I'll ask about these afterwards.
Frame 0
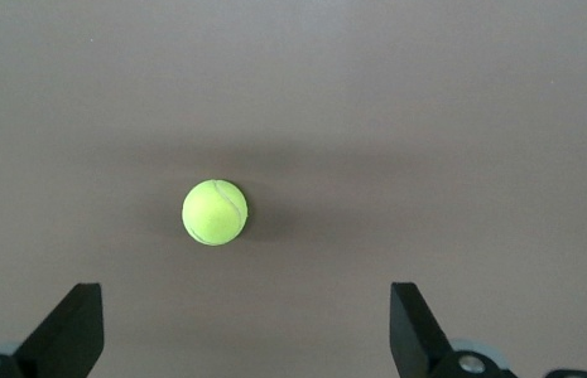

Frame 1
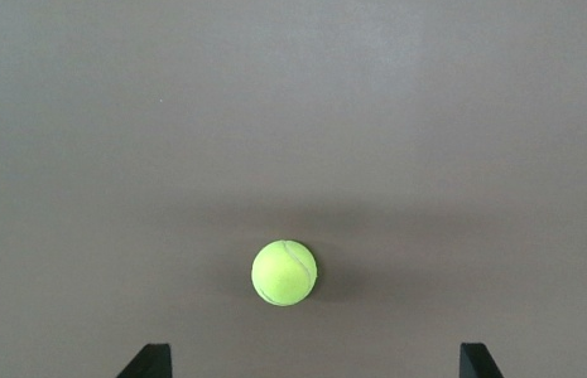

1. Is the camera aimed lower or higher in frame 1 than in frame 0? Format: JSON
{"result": "higher"}
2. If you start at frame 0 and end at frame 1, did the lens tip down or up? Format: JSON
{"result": "up"}
